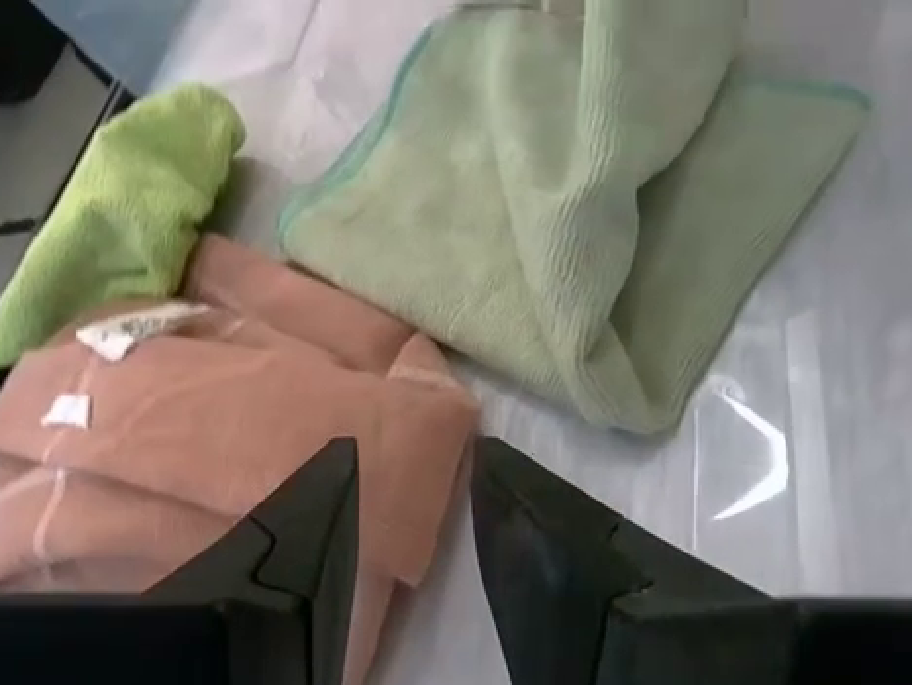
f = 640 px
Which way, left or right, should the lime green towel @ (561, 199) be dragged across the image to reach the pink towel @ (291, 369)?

left

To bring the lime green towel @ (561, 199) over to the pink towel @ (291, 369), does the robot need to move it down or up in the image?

down

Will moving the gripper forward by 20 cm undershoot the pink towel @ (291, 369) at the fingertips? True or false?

false

